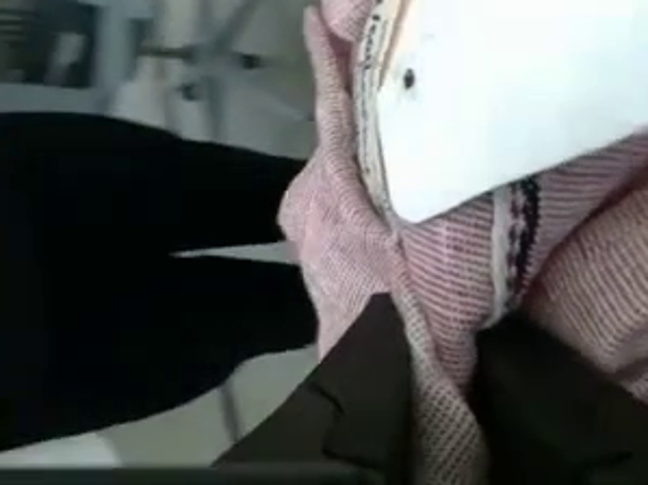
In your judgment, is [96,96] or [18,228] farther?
[96,96]

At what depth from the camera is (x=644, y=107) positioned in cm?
6.9

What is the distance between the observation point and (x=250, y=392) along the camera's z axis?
184.8 centimetres

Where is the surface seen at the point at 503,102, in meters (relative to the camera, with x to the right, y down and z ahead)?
(0.021, -0.017, 0.082)

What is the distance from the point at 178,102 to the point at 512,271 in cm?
223.5

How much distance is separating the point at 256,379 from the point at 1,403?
1.20 metres

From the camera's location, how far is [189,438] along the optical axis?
2.12 m

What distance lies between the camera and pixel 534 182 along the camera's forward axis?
0.270ft

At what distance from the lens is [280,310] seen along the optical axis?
86.9cm

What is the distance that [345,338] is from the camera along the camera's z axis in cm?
8.9

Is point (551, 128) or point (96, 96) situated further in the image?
point (96, 96)

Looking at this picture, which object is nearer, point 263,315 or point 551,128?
point 551,128

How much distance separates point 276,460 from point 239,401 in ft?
6.20

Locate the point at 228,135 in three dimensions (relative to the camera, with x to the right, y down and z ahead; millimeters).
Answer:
(-269, -309, 2016)

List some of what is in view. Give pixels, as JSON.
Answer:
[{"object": "white tag", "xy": [590, 1]}]

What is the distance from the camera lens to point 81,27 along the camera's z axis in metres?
1.36

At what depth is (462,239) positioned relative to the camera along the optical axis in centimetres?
8.6

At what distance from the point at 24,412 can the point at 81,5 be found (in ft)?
3.01
